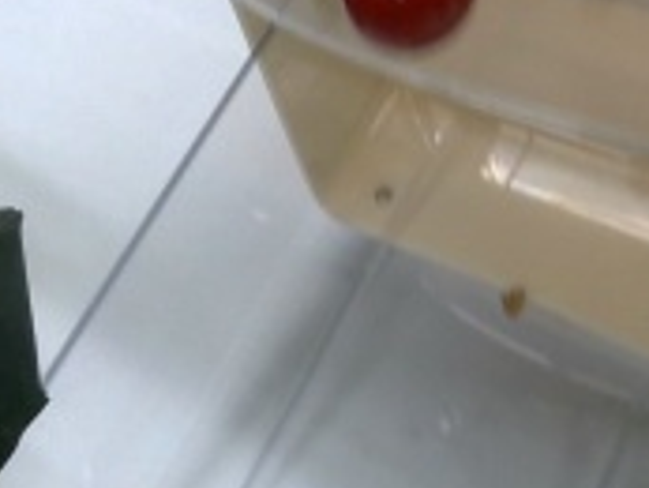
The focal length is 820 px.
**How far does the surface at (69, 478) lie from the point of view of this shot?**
About 9.0 inches.

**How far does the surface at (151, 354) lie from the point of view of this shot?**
About 9.5 inches.

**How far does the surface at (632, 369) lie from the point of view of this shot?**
About 8.1 inches.

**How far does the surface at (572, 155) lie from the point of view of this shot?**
About 9.1 inches.

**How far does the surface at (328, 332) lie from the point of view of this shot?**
About 9.1 inches.

